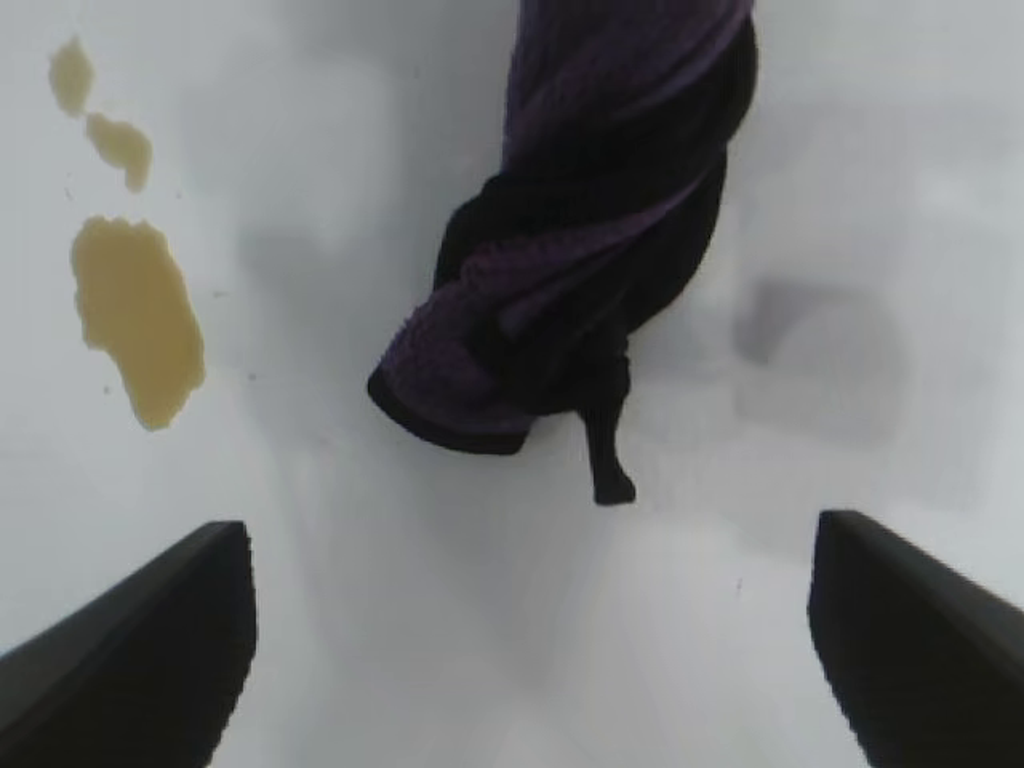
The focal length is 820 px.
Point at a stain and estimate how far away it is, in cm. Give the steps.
Pixel: (133, 296)
Edge pixels: (104, 219), (170, 423)
Size in pixels = sqrt((170 - 104)^2 + (423 - 219)^2) = 214 px
Real size ≈ 6.4 cm
Distance from the camera = focal length * real size / size in pixels = 820 * 6.4 / 214 = 24.5 cm
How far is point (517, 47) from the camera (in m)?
0.150
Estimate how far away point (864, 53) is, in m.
0.153
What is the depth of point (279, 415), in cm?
23.3
